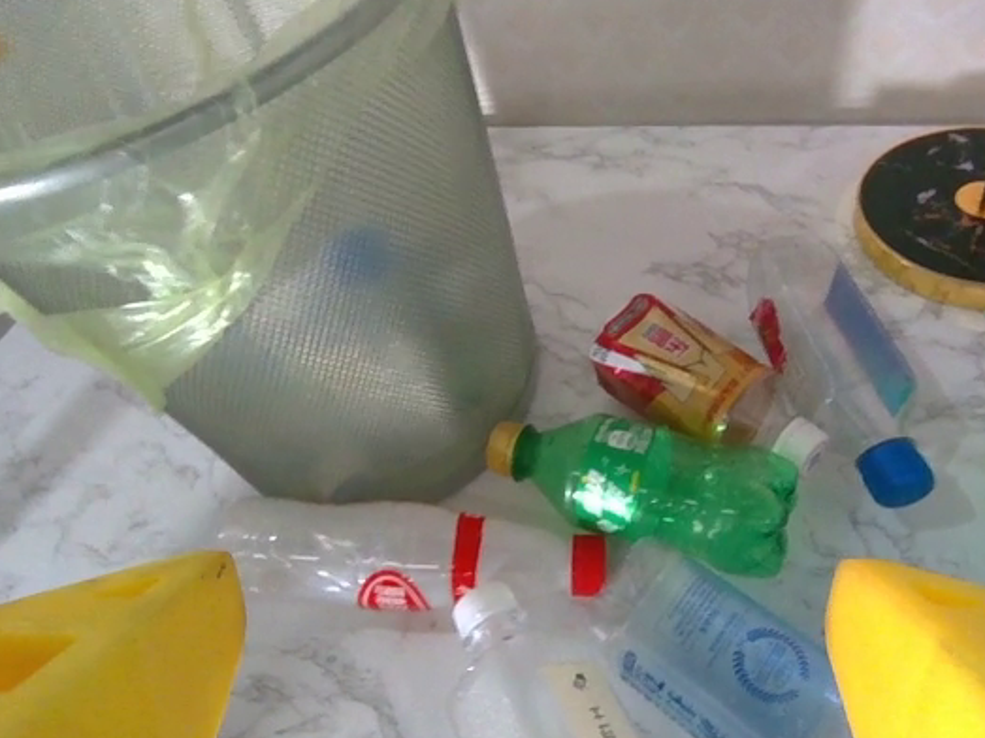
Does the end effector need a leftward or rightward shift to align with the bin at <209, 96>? Left
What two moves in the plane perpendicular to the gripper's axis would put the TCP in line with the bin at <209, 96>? Left 100mm / up 37mm
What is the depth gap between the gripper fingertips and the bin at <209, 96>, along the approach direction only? About 160mm
